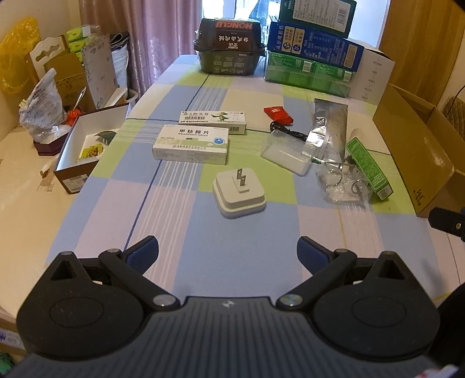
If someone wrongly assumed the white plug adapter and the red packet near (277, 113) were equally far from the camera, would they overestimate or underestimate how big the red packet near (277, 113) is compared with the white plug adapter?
underestimate
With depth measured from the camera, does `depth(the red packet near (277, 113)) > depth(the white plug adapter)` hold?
yes
